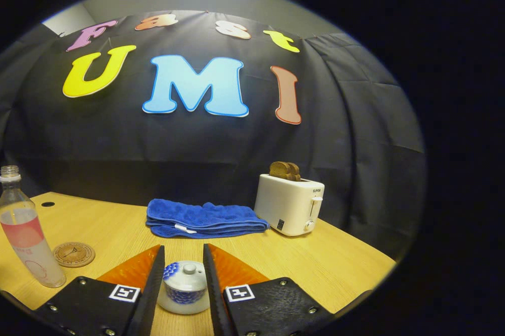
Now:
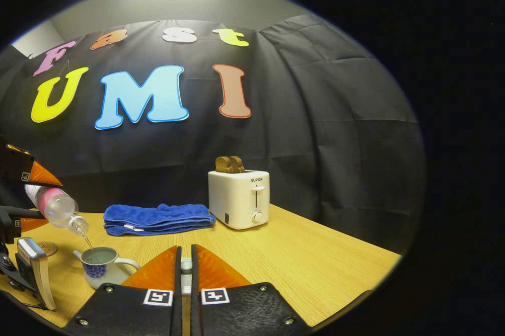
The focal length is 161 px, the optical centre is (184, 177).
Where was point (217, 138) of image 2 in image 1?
[269, 141]
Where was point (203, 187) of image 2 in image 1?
[250, 189]
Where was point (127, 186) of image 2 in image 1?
[172, 179]
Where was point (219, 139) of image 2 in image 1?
[270, 142]
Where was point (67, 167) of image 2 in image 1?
[101, 151]
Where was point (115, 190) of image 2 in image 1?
[157, 182]
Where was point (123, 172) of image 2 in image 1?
[170, 164]
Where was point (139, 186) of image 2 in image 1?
[185, 181]
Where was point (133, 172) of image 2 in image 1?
[181, 165]
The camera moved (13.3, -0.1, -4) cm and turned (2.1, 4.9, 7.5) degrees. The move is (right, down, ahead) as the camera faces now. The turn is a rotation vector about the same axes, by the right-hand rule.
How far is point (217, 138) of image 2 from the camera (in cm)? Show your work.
Match in image 1: (269, 141)
Lens distortion: too large to triangulate
Depth ≈ 62.1 cm
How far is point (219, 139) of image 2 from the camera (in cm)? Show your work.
Match in image 1: (270, 142)
Lens distortion: too large to triangulate
Depth ≈ 62.2 cm
